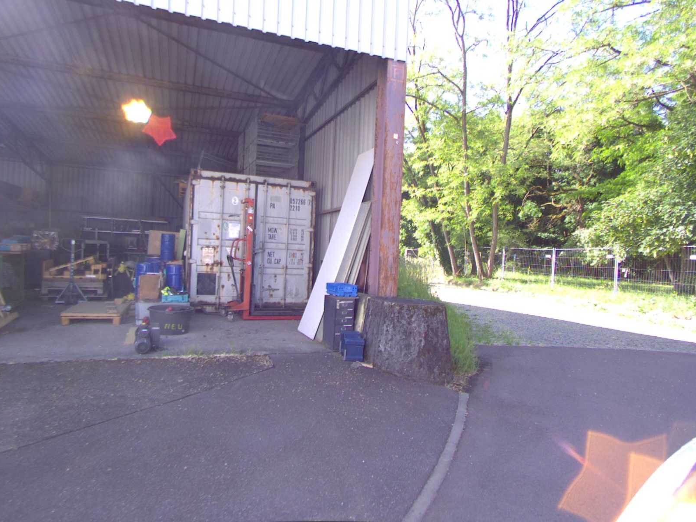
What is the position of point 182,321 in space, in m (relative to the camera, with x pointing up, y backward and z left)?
(-0.83, -6.05, 2.37)

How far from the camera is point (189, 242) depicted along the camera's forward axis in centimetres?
770

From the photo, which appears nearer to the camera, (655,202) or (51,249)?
(51,249)

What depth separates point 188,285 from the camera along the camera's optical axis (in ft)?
25.5

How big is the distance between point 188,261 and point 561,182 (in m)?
44.5

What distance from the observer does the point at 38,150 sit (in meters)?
14.8

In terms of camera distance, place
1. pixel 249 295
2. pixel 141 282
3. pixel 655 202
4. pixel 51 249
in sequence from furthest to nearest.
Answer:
1. pixel 655 202
2. pixel 51 249
3. pixel 249 295
4. pixel 141 282

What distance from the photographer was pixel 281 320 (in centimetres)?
755

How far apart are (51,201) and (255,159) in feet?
39.5

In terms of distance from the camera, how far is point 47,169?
1616cm

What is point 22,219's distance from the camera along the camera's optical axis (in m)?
14.2

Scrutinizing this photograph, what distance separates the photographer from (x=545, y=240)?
155 feet

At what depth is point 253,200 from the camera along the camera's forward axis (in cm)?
750

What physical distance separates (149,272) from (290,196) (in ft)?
9.99

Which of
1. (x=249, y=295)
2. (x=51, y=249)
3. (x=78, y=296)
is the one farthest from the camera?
(x=51, y=249)

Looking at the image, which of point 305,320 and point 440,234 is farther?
point 440,234

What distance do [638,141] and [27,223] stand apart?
24.1 meters

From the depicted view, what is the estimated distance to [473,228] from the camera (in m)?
23.1

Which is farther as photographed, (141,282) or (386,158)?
(141,282)

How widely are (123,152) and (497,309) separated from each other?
554 inches

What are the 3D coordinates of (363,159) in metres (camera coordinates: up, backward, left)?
(1.59, -7.03, -0.24)

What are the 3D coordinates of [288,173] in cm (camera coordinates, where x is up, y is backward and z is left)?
(201, -1019, 142)

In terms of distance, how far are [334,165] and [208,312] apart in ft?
11.9
